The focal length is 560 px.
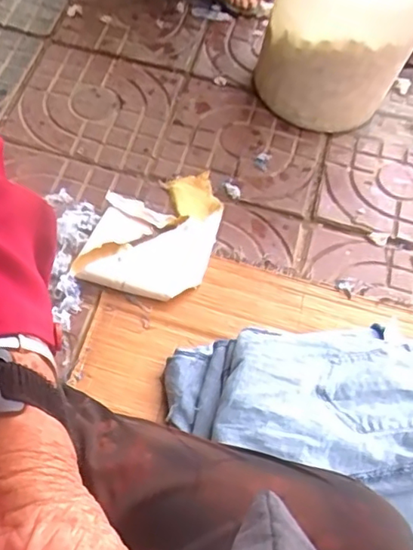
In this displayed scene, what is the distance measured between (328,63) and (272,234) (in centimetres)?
29.8

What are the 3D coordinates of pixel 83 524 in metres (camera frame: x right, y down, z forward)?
(-0.044, 0.090, 0.186)

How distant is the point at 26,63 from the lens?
4.114 feet

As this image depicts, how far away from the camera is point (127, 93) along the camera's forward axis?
1.244 m

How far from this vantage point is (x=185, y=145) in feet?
3.875

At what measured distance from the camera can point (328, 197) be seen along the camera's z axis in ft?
3.843

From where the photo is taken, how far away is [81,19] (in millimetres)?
1331

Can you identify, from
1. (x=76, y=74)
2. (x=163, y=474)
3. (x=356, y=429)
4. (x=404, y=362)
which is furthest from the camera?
(x=76, y=74)

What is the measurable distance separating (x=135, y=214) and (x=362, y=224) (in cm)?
41.6

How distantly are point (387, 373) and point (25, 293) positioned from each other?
2.096 feet

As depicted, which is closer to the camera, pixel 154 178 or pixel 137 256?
pixel 137 256

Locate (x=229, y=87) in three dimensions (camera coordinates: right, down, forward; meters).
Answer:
(0.031, -0.357, 1.302)

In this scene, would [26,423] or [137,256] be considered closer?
[26,423]

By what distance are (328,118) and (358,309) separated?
17.00 inches

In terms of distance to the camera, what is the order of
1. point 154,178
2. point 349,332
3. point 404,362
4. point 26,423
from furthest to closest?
point 154,178 → point 349,332 → point 404,362 → point 26,423

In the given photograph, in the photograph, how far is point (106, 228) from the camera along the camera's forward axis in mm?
1017

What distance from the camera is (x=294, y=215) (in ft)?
3.738

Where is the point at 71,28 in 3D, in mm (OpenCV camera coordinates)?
(-296, -493, 1319)

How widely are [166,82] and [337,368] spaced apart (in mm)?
746

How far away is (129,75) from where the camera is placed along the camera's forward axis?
1.274m

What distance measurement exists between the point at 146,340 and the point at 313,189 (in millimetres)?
467

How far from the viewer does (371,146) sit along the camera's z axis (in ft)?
4.175

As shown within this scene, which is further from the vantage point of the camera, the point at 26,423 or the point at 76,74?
the point at 76,74
